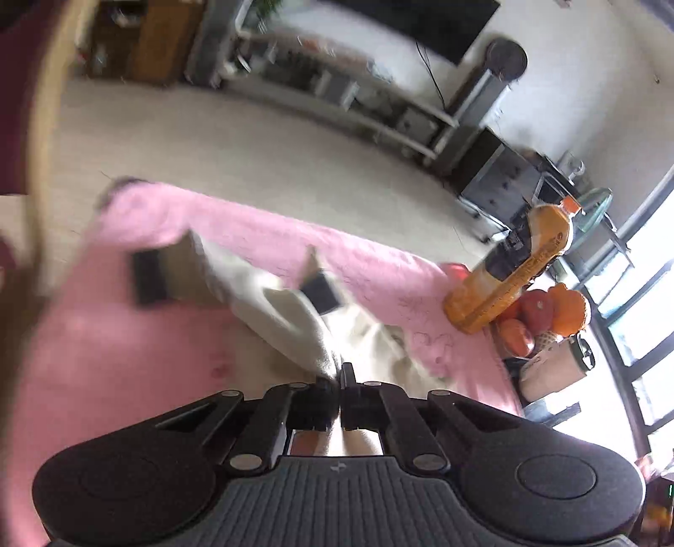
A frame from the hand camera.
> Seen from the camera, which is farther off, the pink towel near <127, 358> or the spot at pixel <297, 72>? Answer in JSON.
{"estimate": "spot at pixel <297, 72>"}
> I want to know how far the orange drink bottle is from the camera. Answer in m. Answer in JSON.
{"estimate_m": 0.44}
